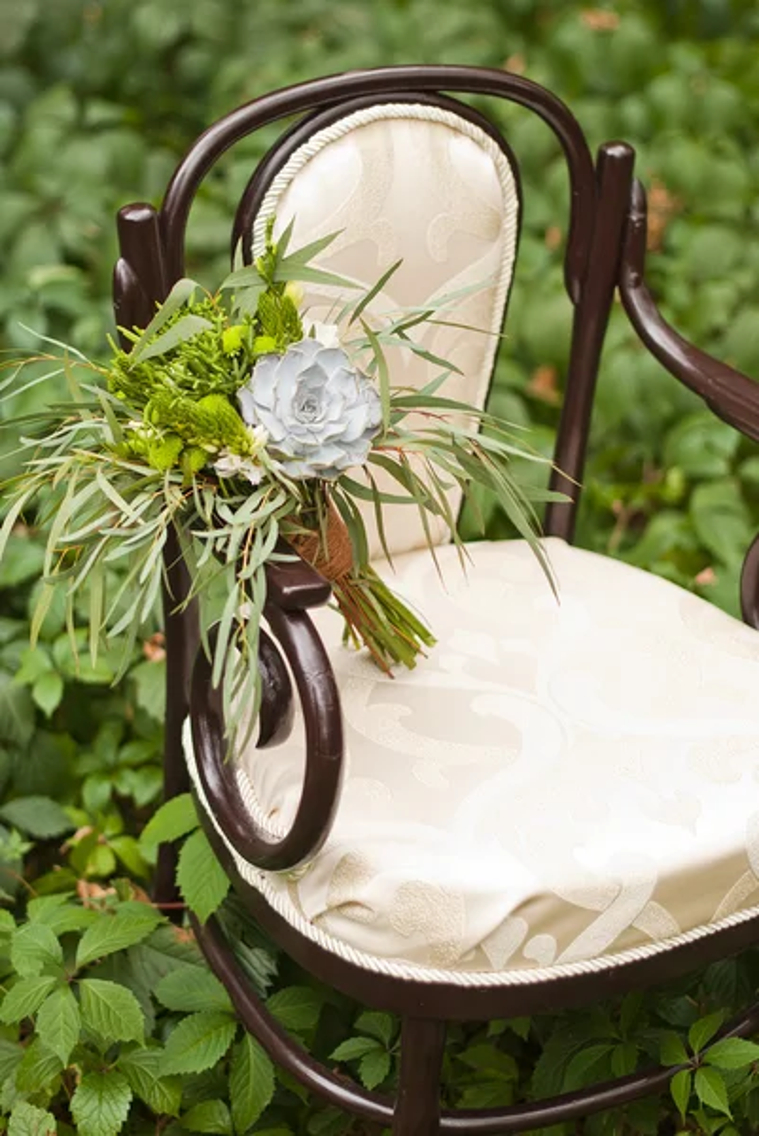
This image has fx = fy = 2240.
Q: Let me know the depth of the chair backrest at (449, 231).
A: 2.29 m
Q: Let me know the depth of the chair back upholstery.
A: 2.27 m
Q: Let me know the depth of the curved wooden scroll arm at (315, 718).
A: 1.91 m
